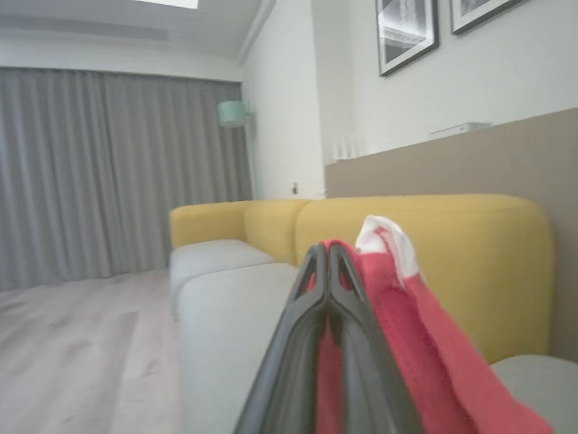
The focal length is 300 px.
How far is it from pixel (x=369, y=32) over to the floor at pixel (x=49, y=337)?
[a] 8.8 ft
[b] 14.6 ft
a
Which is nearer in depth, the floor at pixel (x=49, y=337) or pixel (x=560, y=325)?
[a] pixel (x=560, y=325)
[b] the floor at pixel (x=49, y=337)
a
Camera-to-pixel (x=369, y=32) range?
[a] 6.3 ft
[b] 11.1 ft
a
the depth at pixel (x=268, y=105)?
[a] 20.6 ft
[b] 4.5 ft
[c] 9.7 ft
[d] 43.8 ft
c
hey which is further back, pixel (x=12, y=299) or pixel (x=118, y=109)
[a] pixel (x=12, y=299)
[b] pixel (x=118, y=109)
b
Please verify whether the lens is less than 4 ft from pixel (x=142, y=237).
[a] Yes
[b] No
b
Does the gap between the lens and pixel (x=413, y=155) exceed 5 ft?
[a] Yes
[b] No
b
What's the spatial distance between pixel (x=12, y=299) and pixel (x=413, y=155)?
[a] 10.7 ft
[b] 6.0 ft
a
